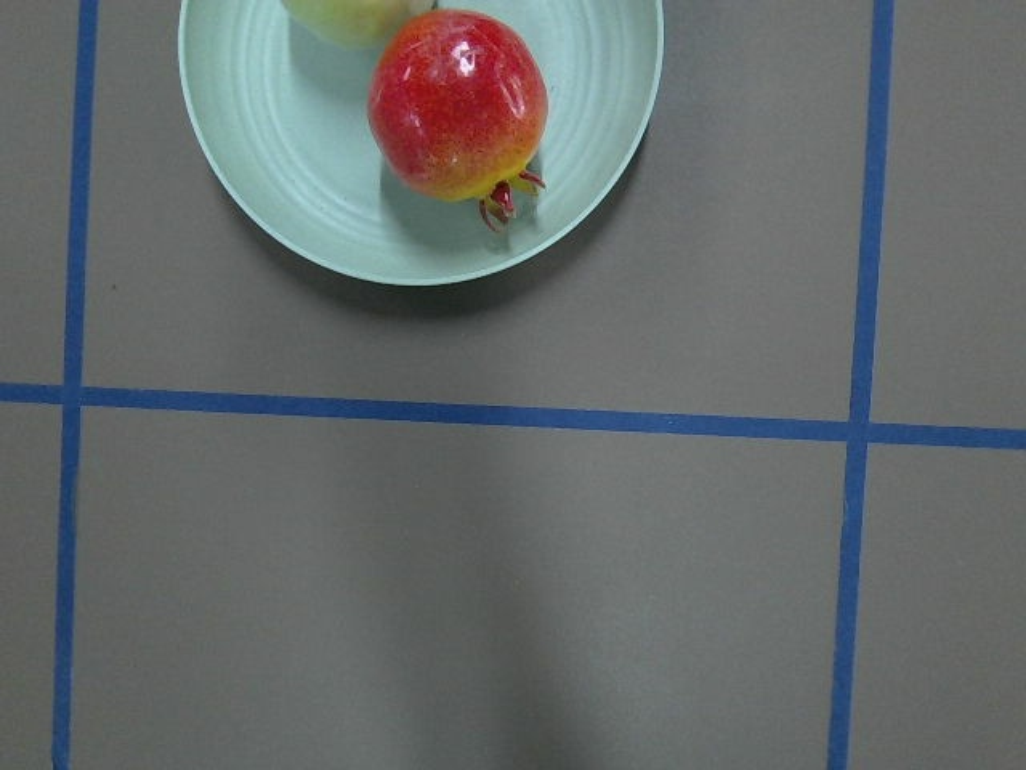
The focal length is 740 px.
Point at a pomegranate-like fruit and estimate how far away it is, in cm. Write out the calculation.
Location: (460, 106)
Opposite edges: (378, 65), (537, 146)
Size in pixels = sqrt((537 - 378)^2 + (146 - 65)^2) = 178 px
Actual size ≈ 7.5 cm
Depth = focal length * actual size / size in pixels = 740 * 7.5 / 178 = 31.2 cm
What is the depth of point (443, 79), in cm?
30.4
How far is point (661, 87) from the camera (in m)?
0.369
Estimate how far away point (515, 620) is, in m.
0.382
